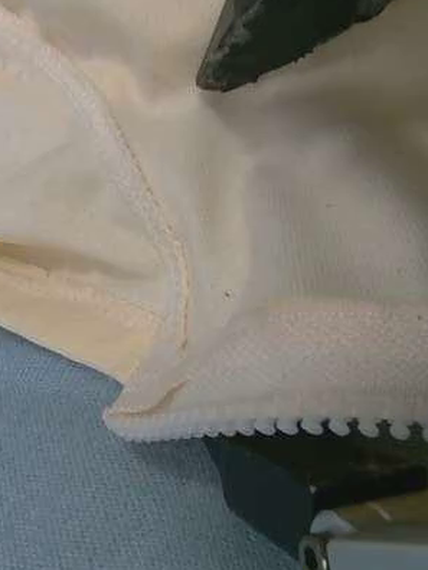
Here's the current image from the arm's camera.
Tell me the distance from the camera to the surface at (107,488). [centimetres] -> approximately 12.5cm
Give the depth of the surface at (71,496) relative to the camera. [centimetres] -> approximately 12.5cm
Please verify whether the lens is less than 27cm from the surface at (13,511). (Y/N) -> Y
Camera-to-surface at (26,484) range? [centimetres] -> approximately 12.7cm
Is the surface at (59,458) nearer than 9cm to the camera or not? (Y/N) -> N
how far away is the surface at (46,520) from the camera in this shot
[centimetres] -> approximately 12.1cm
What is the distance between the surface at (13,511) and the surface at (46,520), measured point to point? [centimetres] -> approximately 0.9cm
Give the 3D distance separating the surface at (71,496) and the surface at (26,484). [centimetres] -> approximately 1.2cm
